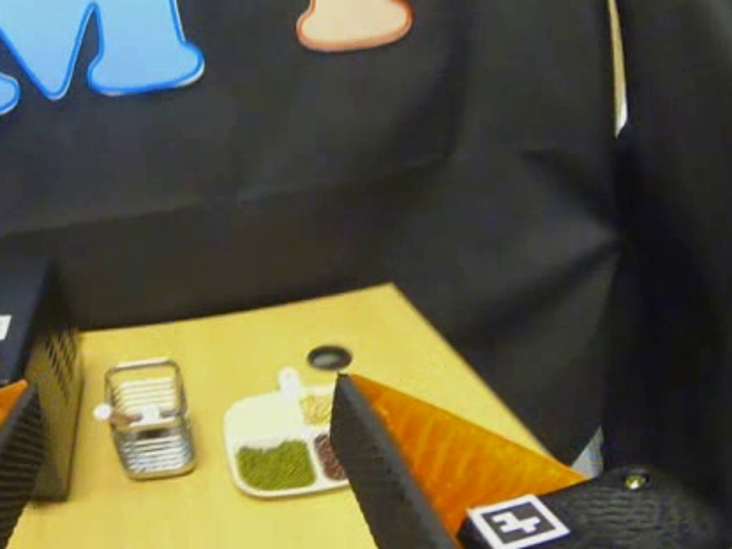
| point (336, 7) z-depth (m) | 0.654 |
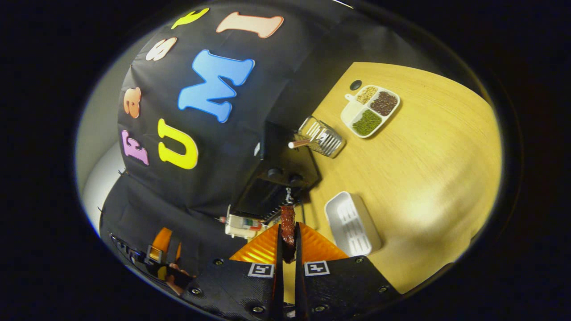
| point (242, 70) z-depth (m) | 0.443 |
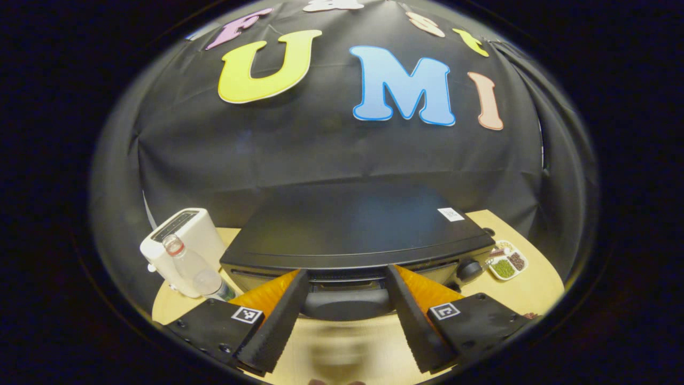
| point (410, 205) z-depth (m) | 0.258 |
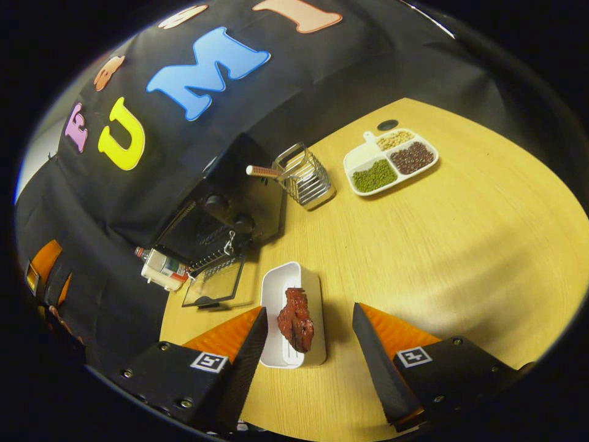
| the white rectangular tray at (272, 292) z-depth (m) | 0.262 |
